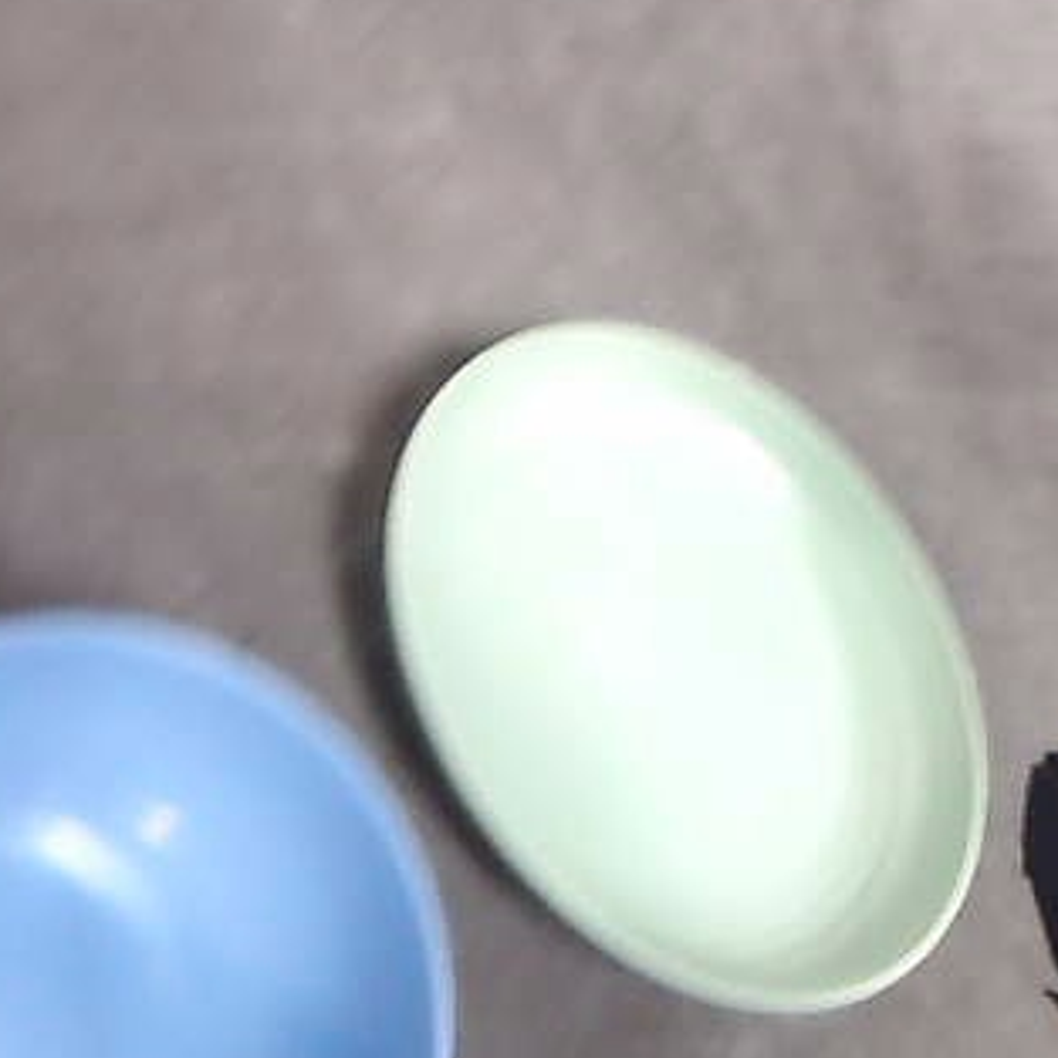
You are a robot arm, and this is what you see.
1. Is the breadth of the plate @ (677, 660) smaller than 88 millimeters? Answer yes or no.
no
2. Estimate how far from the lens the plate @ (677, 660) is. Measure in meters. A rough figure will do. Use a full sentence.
The estimated depth of the plate @ (677, 660) from the camera is 0.44 meters.
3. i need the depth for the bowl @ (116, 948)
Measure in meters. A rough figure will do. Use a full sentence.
The camera sees the bowl @ (116, 948) at a depth of 0.32 meters.
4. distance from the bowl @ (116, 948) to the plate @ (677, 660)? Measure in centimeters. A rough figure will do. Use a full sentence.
A straight line from the bowl @ (116, 948) to the plate @ (677, 660) would be 18 centimeters long.
